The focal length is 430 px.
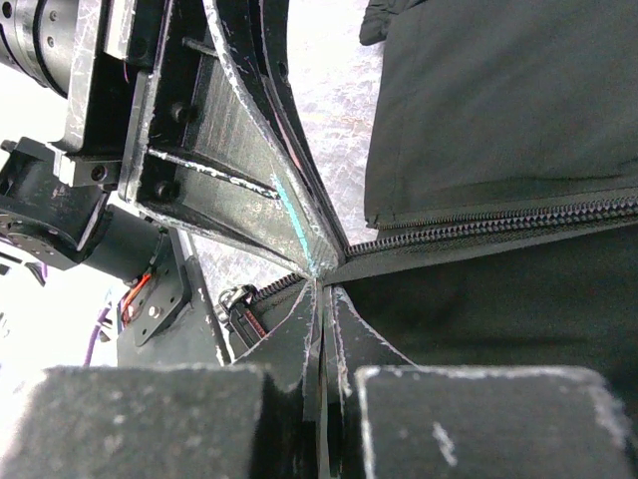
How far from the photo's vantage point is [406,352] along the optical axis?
207 millimetres

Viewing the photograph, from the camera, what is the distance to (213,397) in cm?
3.3

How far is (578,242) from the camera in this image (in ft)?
0.571

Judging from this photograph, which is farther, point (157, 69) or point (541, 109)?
point (541, 109)

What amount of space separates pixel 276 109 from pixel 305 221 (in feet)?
0.135

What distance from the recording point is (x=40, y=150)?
0.350 metres

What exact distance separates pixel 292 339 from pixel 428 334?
0.127 meters

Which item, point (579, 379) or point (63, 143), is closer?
point (579, 379)

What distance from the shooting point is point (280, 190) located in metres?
0.152

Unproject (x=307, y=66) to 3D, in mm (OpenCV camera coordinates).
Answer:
(-11, -174, 434)

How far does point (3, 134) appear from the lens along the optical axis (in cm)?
34.8

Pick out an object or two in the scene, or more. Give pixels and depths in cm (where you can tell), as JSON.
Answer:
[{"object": "jacket", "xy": [557, 329], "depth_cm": 16.7}, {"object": "zip teeth", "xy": [557, 211]}, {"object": "zip slider", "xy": [243, 307]}]

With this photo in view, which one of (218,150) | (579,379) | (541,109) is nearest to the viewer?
(579,379)

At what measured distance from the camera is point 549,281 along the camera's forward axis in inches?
6.94

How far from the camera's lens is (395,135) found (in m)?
0.259

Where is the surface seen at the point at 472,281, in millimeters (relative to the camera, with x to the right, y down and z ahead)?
(72, 20, 199)

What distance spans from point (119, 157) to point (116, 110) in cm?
1.7

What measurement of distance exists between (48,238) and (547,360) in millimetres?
361
